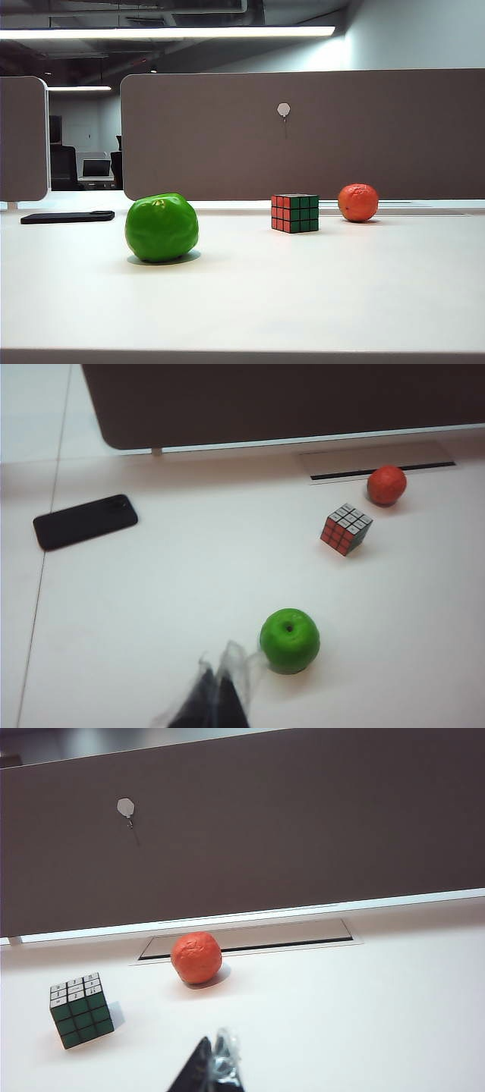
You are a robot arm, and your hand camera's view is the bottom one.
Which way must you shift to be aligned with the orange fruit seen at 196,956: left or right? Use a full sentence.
To center on the orange fruit seen at 196,956, the arm must translate left.

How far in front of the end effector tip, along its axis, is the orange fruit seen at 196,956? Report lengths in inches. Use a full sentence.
For the fingertips to be even with the orange fruit seen at 196,956, the arm must advance 11.8 inches.

